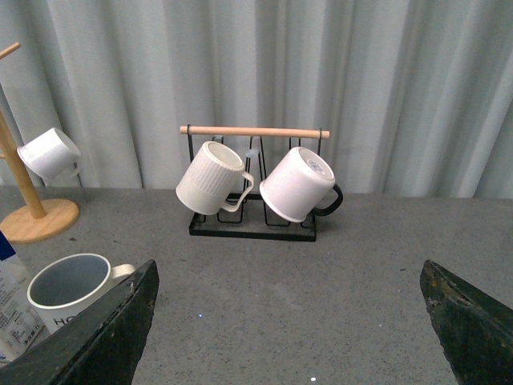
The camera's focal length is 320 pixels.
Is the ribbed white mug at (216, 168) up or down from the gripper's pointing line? down
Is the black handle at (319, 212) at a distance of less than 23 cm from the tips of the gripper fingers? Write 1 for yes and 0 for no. 0
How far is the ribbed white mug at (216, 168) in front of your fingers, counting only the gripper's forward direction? 36.3 cm
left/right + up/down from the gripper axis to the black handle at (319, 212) right by 9.6 cm and down by 22.3 cm
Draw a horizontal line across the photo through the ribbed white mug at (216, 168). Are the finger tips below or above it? below
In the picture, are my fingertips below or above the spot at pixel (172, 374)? above
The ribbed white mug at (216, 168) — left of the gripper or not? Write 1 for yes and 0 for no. 1
